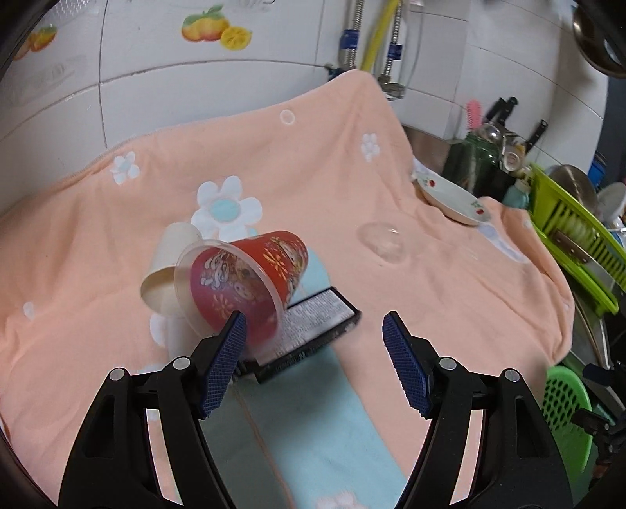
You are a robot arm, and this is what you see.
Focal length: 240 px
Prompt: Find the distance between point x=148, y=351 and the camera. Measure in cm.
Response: Around 17.1 cm.

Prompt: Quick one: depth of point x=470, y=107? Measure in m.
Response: About 0.468 m.

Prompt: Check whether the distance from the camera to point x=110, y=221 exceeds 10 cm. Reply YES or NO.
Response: YES

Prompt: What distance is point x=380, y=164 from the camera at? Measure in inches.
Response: Depth: 14.6 in.

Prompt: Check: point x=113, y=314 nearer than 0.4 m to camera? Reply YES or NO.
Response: YES

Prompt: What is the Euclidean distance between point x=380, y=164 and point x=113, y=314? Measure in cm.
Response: Roughly 42.8 cm in a straight line.

